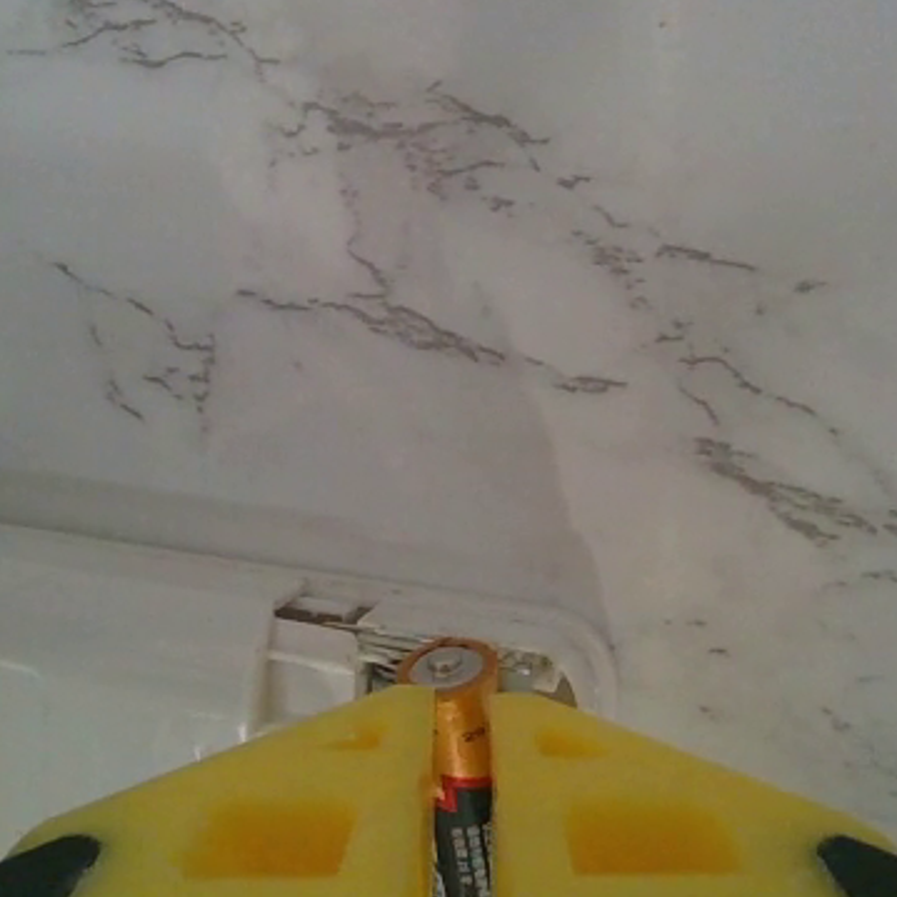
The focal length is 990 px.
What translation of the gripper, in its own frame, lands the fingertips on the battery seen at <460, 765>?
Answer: 0.0 centimetres left, 0.2 centimetres down, 0.1 centimetres back
